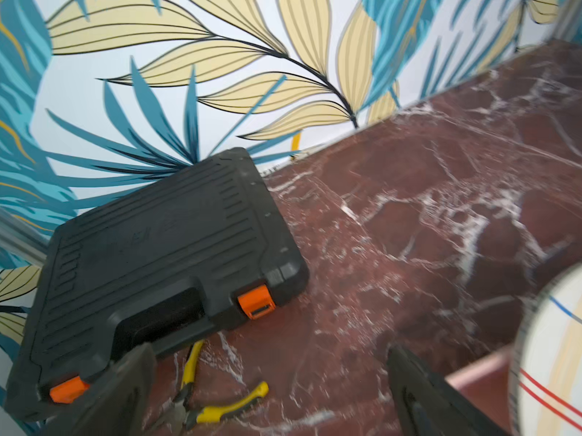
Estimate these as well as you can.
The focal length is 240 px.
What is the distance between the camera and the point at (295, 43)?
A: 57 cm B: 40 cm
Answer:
B
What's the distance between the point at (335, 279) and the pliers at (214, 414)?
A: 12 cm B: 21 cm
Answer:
B
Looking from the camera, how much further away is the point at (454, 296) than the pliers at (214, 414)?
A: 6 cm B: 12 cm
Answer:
A
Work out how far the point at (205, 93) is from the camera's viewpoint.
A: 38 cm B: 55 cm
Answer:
A
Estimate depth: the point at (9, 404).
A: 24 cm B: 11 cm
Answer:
A
